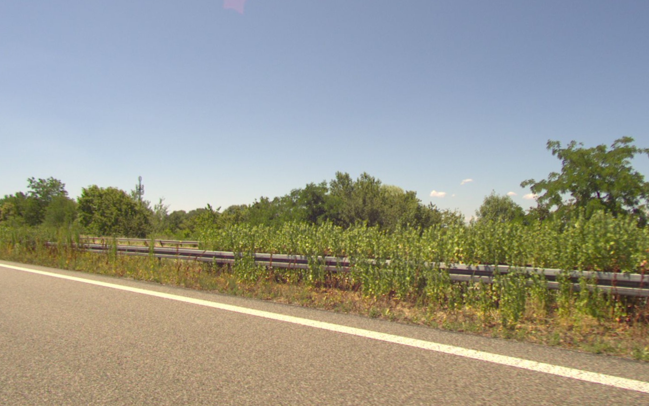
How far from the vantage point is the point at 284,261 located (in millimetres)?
11163

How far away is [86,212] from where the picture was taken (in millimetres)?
79234

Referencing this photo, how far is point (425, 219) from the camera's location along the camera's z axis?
3598 cm

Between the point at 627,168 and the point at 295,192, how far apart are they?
26980mm

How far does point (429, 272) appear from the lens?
8225 mm

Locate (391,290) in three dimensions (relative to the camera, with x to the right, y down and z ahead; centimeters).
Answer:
(145, 183, 995)

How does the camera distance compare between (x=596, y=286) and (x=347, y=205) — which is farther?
(x=347, y=205)

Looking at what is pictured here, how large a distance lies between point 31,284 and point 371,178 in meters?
36.5

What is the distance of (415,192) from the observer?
37.8 m

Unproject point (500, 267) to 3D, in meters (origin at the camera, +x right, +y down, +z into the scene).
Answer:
(2.86, 1.01, 7.45)

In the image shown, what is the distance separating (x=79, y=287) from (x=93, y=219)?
230 feet

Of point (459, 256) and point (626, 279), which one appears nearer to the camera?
point (626, 279)

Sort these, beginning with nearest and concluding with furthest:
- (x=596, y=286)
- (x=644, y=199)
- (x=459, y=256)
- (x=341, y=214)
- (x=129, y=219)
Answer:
(x=596, y=286) → (x=459, y=256) → (x=644, y=199) → (x=341, y=214) → (x=129, y=219)

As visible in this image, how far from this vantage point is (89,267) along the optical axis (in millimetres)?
15477

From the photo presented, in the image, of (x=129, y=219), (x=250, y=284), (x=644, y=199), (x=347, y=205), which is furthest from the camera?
(x=129, y=219)

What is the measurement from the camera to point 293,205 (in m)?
44.7

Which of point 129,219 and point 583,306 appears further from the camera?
point 129,219

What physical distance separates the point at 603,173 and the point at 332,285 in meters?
21.9

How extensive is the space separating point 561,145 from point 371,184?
55.4 ft

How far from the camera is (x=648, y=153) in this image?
26.2m

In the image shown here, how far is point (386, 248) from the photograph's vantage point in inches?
365

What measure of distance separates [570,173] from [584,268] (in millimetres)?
24029

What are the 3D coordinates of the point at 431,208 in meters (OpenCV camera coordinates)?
(9.02, 0.46, 38.90)
